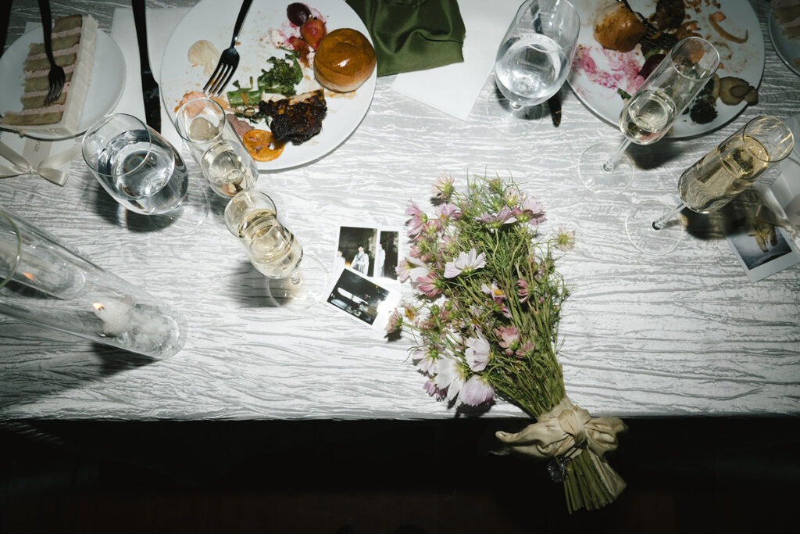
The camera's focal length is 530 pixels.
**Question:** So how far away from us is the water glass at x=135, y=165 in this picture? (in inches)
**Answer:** 21.2 inches.

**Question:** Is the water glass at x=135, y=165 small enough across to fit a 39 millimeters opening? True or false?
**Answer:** False.

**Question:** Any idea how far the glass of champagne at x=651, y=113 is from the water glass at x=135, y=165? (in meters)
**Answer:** 0.523 meters.

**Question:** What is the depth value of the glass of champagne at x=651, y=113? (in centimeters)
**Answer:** 53.2 centimeters.

